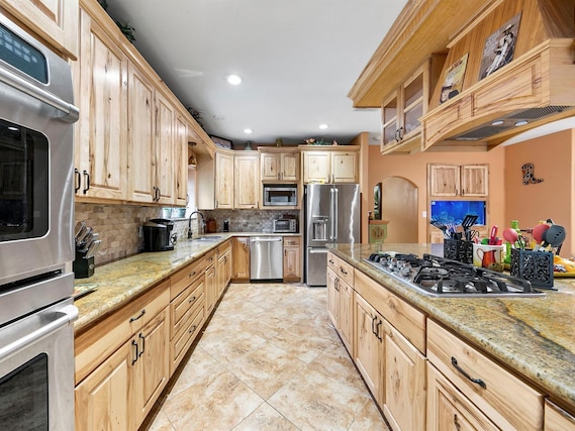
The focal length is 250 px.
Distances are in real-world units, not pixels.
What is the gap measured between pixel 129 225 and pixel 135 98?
111cm

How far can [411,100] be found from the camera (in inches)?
84.6

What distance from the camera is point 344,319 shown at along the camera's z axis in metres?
2.21

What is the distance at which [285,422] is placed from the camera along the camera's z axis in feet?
4.90

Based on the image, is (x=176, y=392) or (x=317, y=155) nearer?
(x=176, y=392)

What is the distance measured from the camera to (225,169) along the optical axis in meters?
4.62

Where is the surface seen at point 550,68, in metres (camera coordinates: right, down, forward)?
(0.99, -0.56, 1.01)

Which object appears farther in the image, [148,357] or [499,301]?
[148,357]

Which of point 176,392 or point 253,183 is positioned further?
point 253,183

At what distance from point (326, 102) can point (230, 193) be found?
235 cm

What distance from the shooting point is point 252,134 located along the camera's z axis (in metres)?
4.66

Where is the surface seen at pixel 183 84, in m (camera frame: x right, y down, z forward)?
(-1.16, -1.46, 2.72)

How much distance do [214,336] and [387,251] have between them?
1.86 meters

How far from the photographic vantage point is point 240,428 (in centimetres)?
144

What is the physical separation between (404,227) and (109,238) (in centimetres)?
613

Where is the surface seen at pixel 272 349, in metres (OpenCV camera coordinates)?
(-0.15, 1.22, 2.27)

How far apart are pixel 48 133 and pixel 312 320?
113 inches

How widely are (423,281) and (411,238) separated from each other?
203 inches

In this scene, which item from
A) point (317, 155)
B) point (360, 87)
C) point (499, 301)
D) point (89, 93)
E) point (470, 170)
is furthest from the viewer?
point (470, 170)

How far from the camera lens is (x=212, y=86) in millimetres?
2785

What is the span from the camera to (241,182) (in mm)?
4708

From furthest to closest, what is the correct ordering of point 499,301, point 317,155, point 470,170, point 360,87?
point 470,170 → point 317,155 → point 360,87 → point 499,301

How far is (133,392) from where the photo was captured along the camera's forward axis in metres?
1.20
